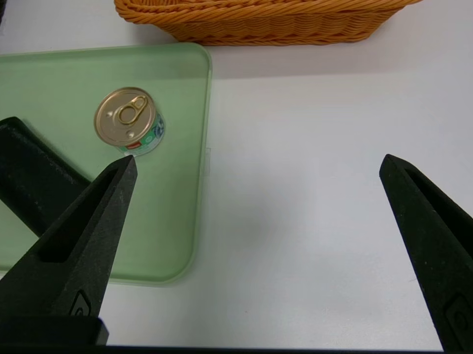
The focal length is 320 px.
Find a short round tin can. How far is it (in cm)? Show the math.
Position in the image: (127, 118)
Opposite edges: (111, 92), (144, 153)
Span in pixels = sqrt((144 - 111)^2 + (153 - 92)^2) = 69 px
True span: about 7.2 cm
Distance from the camera = focal length * true span / span in pixels = 320 * 7.2 / 69 = 33.4 cm
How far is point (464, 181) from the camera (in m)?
0.288
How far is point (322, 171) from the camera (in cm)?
31.1
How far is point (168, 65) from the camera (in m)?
0.376
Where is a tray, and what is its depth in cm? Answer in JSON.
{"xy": [46, 87], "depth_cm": 39.6}
